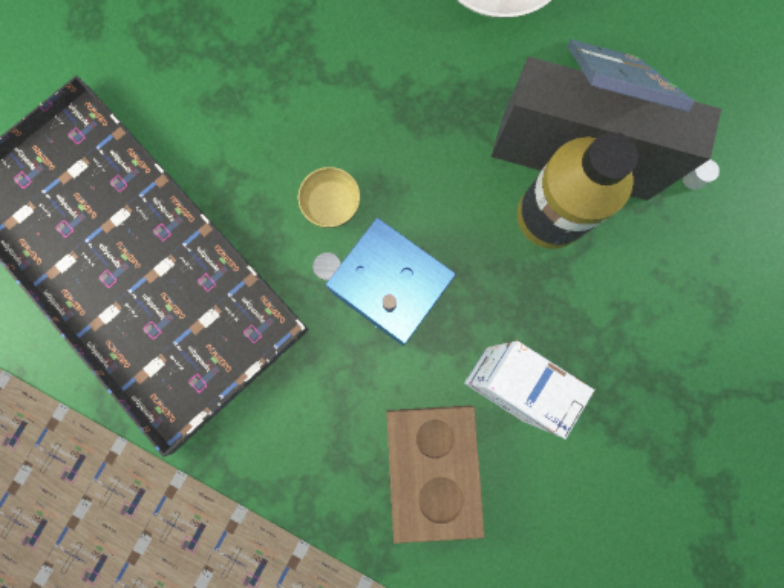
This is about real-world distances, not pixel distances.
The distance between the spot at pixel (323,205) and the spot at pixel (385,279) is 103 mm.
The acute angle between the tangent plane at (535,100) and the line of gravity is 90 deg.
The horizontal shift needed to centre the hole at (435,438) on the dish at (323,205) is 211 mm.
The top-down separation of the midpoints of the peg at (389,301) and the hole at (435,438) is 105 mm.
